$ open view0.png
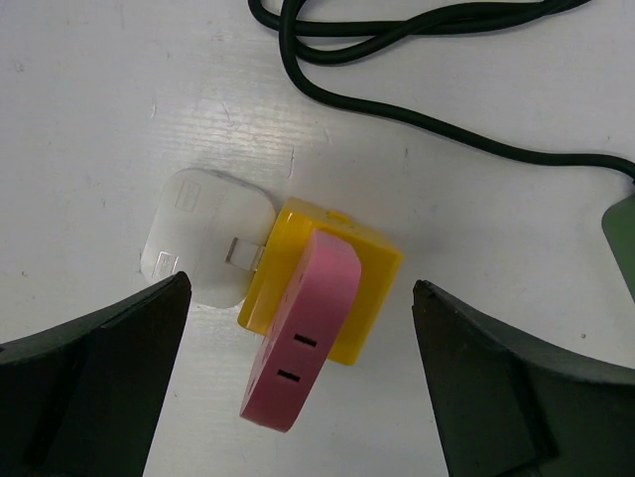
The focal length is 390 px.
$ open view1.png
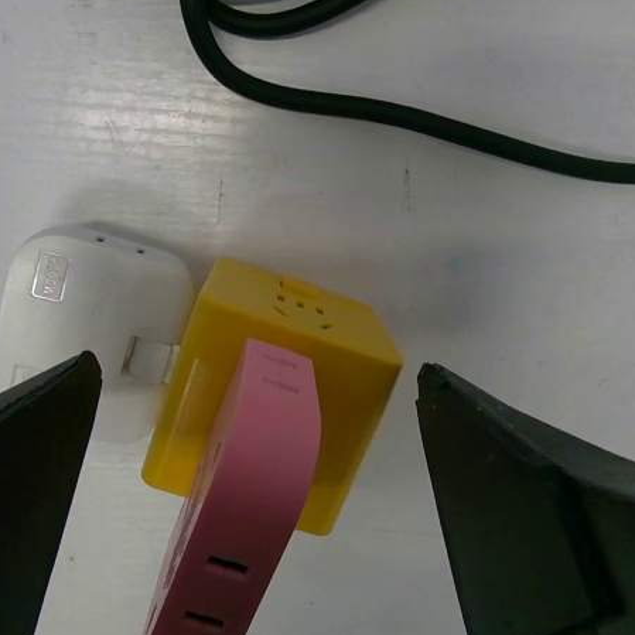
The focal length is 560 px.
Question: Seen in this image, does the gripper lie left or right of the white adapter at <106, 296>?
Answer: Right.

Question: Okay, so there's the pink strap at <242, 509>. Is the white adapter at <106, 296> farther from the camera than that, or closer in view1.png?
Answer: Farther.

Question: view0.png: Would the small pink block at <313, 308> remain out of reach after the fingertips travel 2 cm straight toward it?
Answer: Yes.

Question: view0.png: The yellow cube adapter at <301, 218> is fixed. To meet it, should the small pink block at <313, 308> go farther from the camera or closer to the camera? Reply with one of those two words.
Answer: Farther.

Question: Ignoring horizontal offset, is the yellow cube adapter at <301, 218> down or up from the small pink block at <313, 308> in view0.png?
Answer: Up.

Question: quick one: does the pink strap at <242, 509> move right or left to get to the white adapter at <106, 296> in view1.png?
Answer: Left.

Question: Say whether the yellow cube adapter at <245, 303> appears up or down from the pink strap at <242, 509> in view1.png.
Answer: Up.

